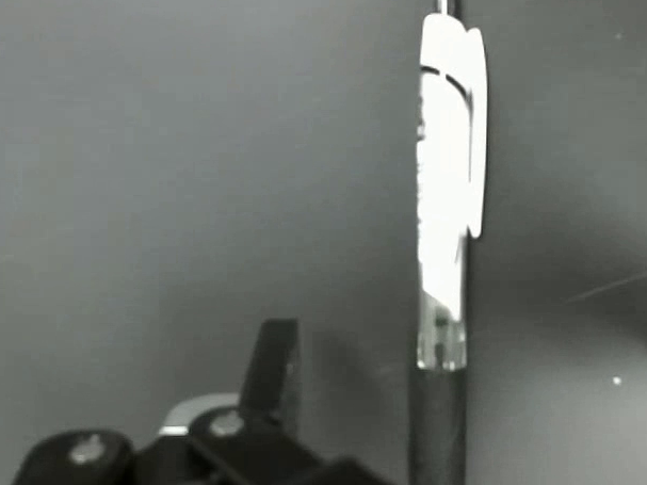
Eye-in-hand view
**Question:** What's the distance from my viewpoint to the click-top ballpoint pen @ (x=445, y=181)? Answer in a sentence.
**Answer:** In this image, the depth of the click-top ballpoint pen @ (x=445, y=181) is roughly 17.2 cm.

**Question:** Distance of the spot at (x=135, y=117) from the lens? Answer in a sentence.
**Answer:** The distance between the lens and the spot at (x=135, y=117) is 18.6 cm.

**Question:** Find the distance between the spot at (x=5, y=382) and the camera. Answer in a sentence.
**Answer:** Judging by eye, the spot at (x=5, y=382) is 19.8 cm from the camera.

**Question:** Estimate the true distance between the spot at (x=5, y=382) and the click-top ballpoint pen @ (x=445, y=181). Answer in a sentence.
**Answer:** The distance separating the spot at (x=5, y=382) and the click-top ballpoint pen @ (x=445, y=181) is roughly 11.9 cm.

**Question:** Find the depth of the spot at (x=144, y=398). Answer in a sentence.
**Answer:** The z-distance from the camera to the spot at (x=144, y=398) is 19.3 cm.

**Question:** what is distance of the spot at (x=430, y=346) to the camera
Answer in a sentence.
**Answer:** In this image, the depth of the spot at (x=430, y=346) is roughly 17.6 cm.

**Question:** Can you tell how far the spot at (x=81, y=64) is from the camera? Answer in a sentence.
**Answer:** From the lens, the spot at (x=81, y=64) is about 18.6 cm away.

